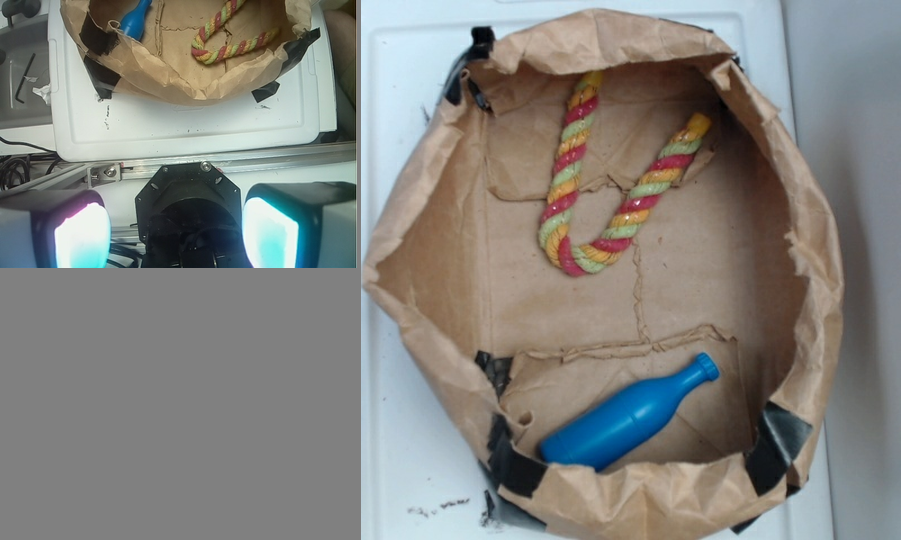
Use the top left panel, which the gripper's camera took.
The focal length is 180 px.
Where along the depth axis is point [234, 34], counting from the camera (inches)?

9.7 in.

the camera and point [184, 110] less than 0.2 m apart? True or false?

False.

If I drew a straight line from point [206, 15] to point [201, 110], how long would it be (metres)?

0.133 m.

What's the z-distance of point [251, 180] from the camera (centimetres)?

27.2 cm.

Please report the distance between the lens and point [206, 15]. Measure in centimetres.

25.0 cm.

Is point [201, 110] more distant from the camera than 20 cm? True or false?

True.

